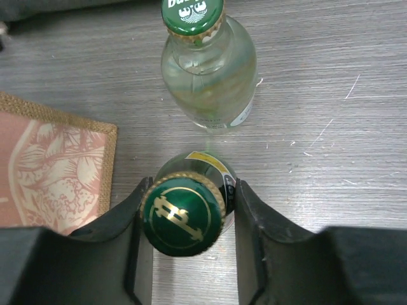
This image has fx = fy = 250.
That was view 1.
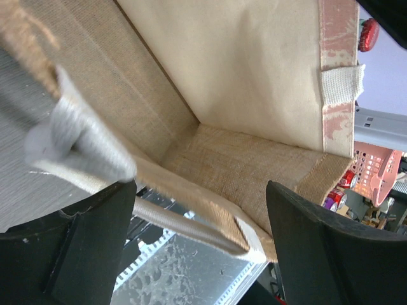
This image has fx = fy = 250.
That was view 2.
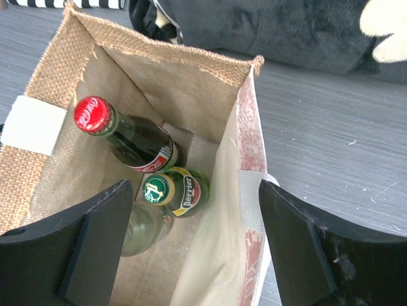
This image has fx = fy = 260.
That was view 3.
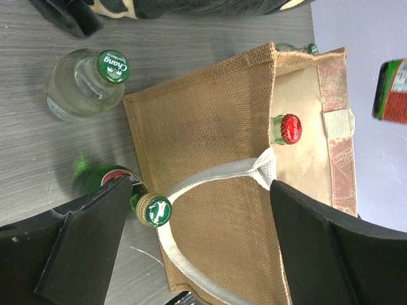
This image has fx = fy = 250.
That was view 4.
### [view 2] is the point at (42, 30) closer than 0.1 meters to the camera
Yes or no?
No.

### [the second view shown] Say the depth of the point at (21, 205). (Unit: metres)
0.298

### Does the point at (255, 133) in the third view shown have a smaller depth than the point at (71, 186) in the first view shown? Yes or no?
Yes.

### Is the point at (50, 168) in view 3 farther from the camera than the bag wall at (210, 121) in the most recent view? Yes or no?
No.

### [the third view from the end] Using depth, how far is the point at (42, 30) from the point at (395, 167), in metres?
1.161

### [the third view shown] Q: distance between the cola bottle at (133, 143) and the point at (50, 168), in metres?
0.070

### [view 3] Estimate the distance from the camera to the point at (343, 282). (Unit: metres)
0.065

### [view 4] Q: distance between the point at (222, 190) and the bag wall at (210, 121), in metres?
0.079

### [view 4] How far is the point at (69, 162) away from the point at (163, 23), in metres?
0.269

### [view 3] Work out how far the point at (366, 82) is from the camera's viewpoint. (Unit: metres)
0.404

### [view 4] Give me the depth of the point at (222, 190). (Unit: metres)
0.283

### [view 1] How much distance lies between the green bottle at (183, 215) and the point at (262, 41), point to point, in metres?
0.241

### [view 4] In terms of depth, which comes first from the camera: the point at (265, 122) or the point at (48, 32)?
point at (265, 122)

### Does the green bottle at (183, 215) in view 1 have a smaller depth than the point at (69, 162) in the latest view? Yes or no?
Yes.

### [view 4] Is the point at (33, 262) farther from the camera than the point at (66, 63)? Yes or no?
No.

